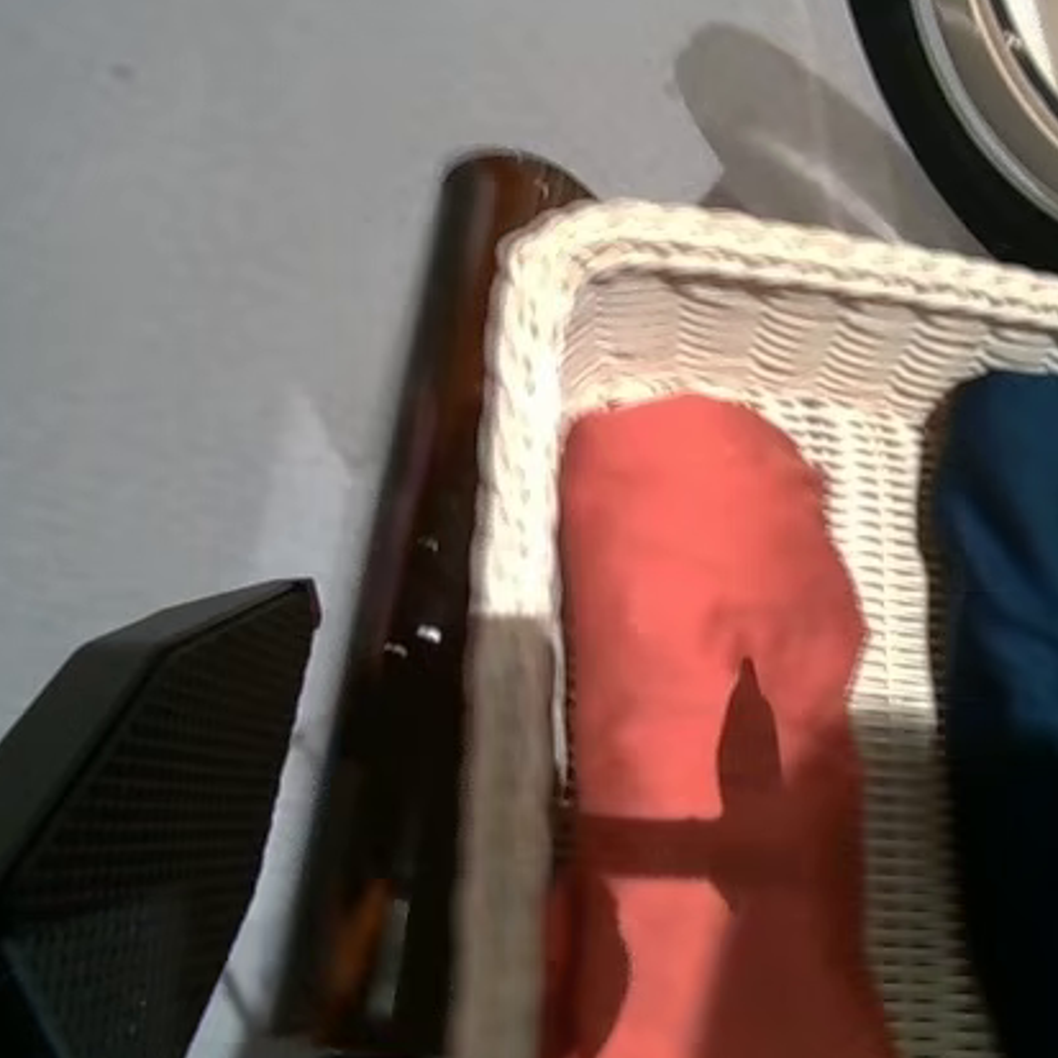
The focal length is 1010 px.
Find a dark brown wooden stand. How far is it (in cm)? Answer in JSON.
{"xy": [411, 664], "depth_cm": 28.8}
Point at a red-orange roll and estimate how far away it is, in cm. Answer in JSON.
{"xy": [703, 664], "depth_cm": 25.8}
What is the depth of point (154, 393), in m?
0.668
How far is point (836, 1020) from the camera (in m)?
0.255
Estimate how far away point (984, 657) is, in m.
0.313
